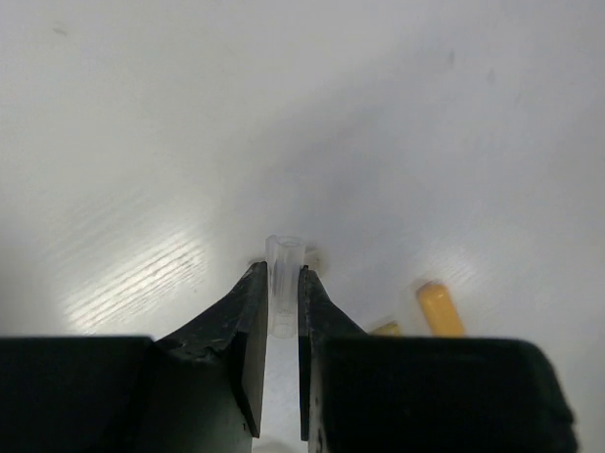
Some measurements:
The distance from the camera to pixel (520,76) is 32.2 centimeters.
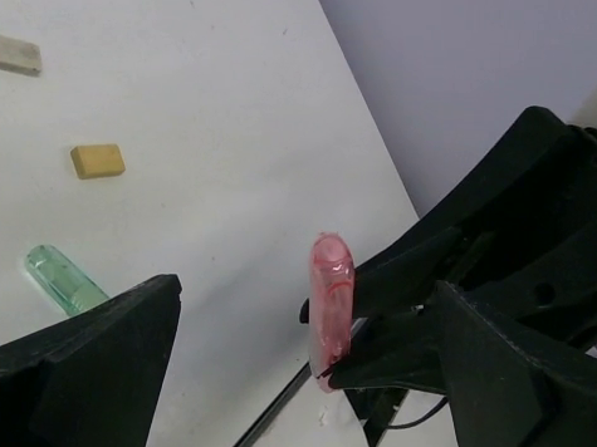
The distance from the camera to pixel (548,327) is 16.9 centimeters.
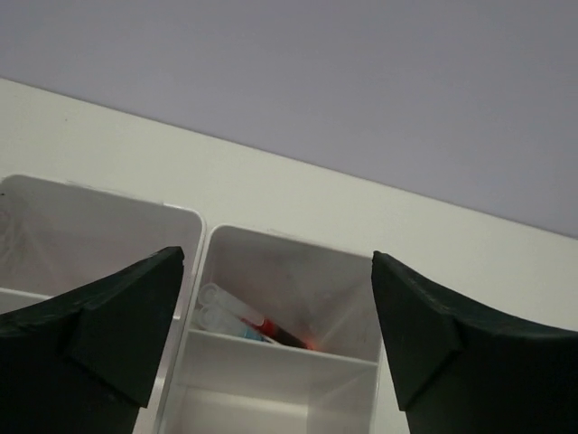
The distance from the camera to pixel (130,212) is 17.2 centimeters.
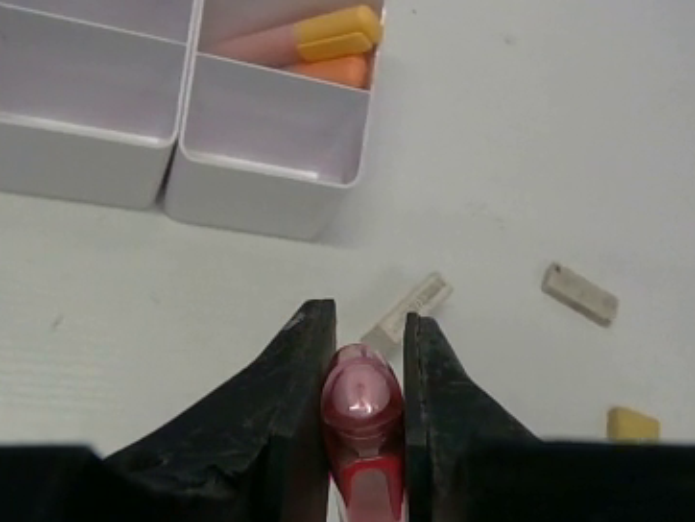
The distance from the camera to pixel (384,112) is 51.3 centimeters.
